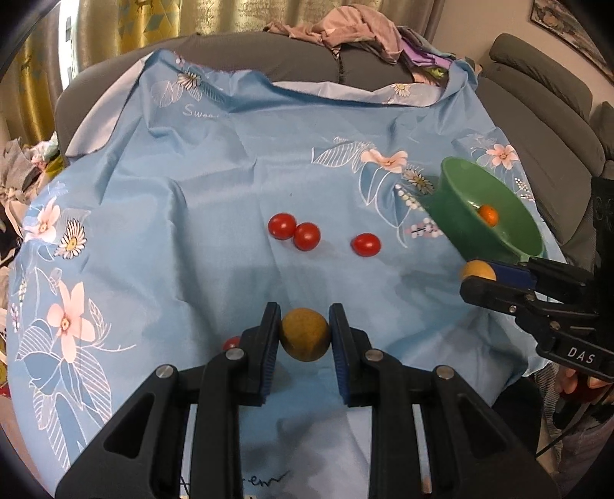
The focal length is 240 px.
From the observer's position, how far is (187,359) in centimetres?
14.1

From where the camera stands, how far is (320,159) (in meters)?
0.317

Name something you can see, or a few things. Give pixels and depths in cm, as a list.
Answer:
- round tan fruit (304,338): 10.0 cm
- blue floral cloth (172,230): 19.7 cm
- green bowl (449,191): 23.8 cm
- grey sofa (299,65): 45.5 cm

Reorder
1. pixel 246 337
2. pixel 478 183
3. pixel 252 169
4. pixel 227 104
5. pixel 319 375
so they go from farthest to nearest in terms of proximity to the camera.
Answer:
pixel 227 104, pixel 478 183, pixel 252 169, pixel 319 375, pixel 246 337

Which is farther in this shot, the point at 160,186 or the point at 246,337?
the point at 160,186

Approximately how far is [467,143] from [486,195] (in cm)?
39.1

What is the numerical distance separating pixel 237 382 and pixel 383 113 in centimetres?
67.8

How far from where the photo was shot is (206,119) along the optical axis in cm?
40.1

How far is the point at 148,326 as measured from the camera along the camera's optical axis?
0.164 metres

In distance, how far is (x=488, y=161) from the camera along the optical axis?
53.5 centimetres

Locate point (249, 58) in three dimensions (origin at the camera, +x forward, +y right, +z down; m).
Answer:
(0.394, -0.135, -0.443)

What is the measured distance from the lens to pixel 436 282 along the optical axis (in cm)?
23.0

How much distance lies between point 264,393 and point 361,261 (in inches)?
7.71

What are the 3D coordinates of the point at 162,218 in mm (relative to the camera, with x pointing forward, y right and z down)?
(206, -149, -34)

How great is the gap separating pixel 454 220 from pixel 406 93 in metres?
0.517

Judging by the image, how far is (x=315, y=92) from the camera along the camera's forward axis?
48.8 centimetres

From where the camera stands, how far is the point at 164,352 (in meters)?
0.154

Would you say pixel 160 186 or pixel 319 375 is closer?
pixel 319 375
